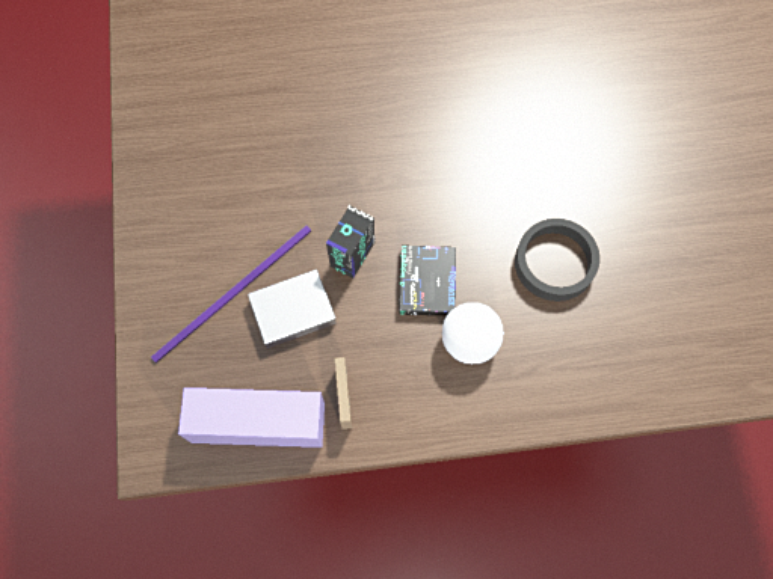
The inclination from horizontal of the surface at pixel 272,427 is 0 deg.
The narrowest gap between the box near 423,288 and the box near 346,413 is 85 millimeters.
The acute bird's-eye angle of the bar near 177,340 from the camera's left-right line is 43 deg.
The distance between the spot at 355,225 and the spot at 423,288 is 109 millimeters.
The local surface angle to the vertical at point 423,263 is 90 deg.
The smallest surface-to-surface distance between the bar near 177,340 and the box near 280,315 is 16 millimeters.
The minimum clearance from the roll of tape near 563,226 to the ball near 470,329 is 60 millimeters.
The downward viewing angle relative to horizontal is 71 deg.
